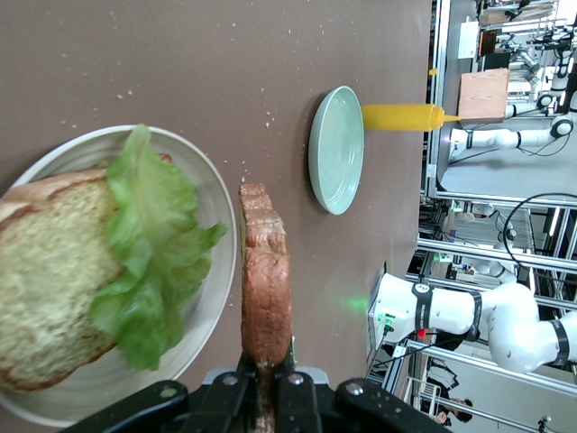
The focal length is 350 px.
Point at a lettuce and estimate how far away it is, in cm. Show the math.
Pixel: (149, 262)
Opposite edges: (144, 369), (171, 164)
Apparent size = √((171 − 144)² + (369 − 164)²) = 207 px
Actual size ≈ 14.0 cm
Distance = focal length × actual size / apparent size = 350 × 14.0 / 207 = 23.7 cm
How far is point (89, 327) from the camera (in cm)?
20.4
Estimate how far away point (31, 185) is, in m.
0.172
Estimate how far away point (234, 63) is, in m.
0.339
